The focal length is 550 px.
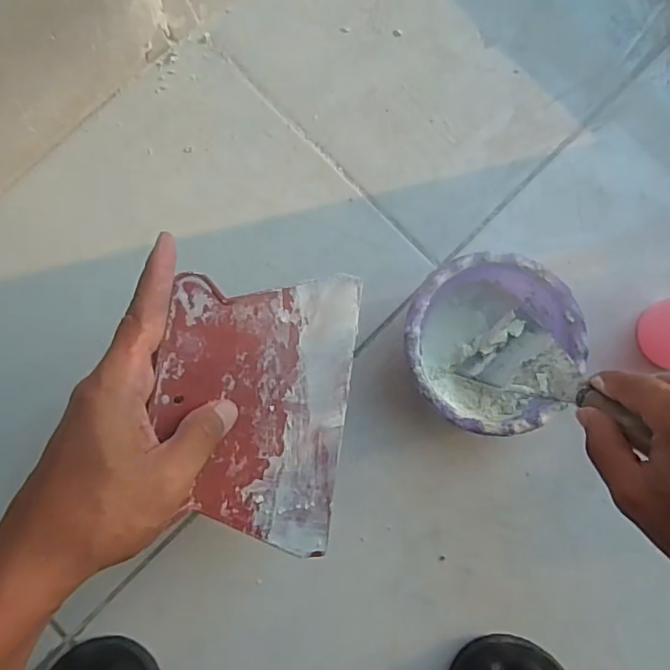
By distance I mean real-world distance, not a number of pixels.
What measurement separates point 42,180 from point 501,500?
17.76 inches

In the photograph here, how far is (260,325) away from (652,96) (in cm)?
39.8

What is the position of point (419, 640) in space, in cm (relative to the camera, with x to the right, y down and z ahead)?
(6.4, 23.1, 43.7)

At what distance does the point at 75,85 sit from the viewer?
1.333 feet

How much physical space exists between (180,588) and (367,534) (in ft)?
0.49

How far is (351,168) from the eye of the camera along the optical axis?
1.490 feet

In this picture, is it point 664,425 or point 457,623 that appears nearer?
point 664,425

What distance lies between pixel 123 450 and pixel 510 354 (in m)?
0.27

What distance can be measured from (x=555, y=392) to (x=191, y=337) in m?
0.23

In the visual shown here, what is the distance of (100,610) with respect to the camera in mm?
430

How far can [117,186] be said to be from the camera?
1.462 feet

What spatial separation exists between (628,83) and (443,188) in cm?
18.8

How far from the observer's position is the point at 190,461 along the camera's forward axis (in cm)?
26.8

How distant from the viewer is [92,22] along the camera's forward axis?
36.5 cm

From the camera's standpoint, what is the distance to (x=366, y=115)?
45.8 centimetres

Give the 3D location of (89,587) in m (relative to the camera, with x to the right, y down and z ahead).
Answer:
(-0.186, 0.191, 0.432)

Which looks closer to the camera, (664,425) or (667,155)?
(664,425)

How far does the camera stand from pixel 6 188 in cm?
44.0

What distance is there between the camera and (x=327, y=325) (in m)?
0.35

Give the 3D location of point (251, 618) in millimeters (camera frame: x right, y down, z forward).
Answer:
(-64, 217, 441)

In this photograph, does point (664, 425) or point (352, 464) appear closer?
point (664, 425)
